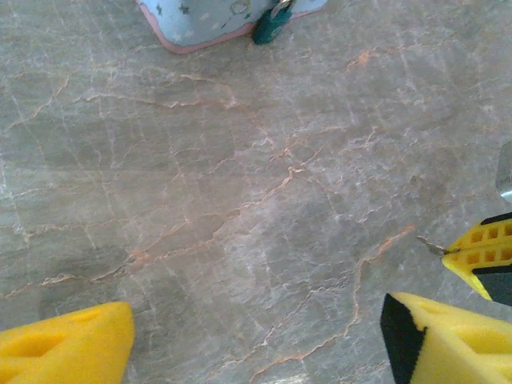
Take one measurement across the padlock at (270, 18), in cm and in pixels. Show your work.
True size ≈ 1.7 cm
Edges: (264, 14), (282, 27)
Apparent size = √((282 − 264)² + (27 − 14)²) = 22 px
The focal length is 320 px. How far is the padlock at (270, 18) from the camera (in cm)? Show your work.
Distance from the camera = focal length × true size ÷ apparent size = 320 × 1.7 ÷ 22 = 24.7 cm
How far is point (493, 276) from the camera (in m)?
0.21
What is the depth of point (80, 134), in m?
0.18
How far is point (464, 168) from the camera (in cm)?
34.1
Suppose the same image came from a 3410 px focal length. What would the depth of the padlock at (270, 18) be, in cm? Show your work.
Distance from the camera = focal length × true size ÷ apparent size = 3410 × 1.7 ÷ 22 = 263.5 cm
